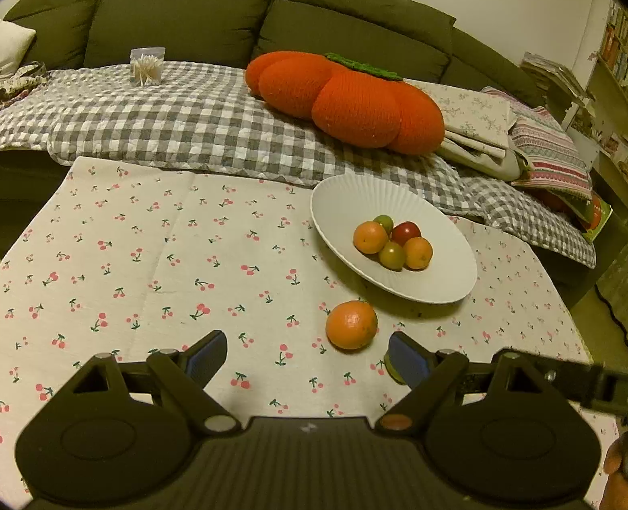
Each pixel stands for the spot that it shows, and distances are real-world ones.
**dist the spot at (472, 95) to the spot at (155, 84)?**
73.9 cm

**Compared to the spot at (188, 383), how much farther from the lens is the spot at (350, 219)?**
27.6 cm

**Between the spot at (349, 30) and the spot at (336, 113), what's closest to the camera?**
the spot at (336, 113)

**Distance of the spot at (472, 95) from the lens?**
62.5 cm

**camera to the spot at (155, 84) distance pls**
44.0 cm

**What's the z-distance of the spot at (315, 259) from the camera?**
30.1 cm

**How distant is the spot at (350, 219) from the spot at (336, 113)?**
14.7 cm

**How far do you reckon the spot at (315, 259) is from the spot at (188, 383)?**
23.1 cm

